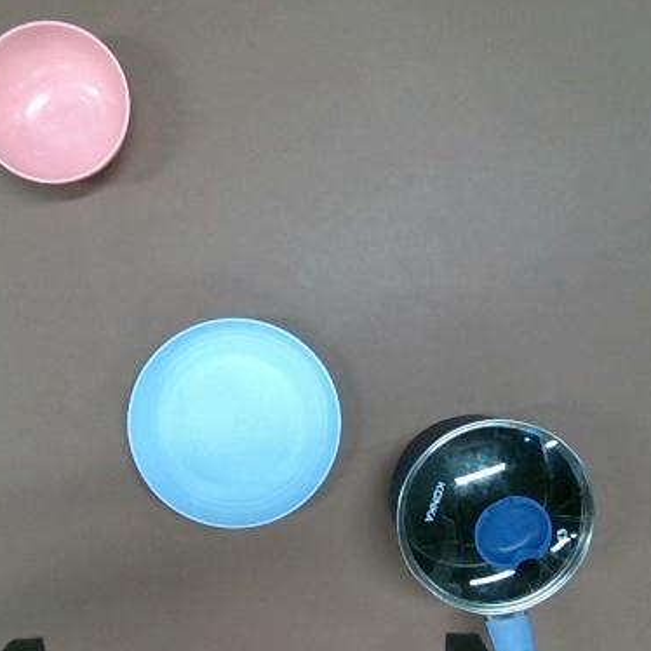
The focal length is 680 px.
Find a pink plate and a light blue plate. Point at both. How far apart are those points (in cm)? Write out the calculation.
Pink plate: pixel (49, 91), depth ≈ 61.4 cm
Light blue plate: pixel (235, 409), depth ≈ 65.5 cm
Difference in the image plane ≈ 33.8 cm
Depth difference = 65.5 − 61.4 = 4.1 cm
Distance = √(difference in the image plane² + depth difference²) = √(33.8² + 4.1²) = 34.0 cm
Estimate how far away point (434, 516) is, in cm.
59.1
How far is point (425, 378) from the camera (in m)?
0.657
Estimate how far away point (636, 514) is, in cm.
67.0
